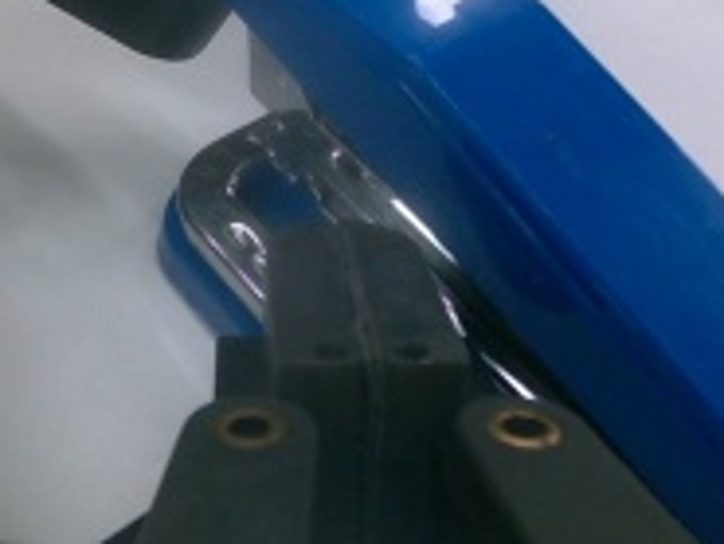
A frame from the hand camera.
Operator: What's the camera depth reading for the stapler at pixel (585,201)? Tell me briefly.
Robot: I'd estimate 9.6 cm.
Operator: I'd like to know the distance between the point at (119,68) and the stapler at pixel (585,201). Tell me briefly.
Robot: Straight line: 12.3 cm.
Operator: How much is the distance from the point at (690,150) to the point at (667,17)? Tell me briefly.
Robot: They're about 4.6 cm apart.
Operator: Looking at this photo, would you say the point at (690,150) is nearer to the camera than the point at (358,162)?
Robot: nope
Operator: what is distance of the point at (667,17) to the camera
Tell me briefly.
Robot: About 20.4 cm from the camera.
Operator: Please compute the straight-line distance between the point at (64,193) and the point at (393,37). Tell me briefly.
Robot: Roughly 8.5 cm in a straight line.
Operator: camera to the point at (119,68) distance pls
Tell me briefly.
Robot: The depth is 18.4 cm.
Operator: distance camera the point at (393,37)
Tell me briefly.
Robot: 10.2 cm, roughly.
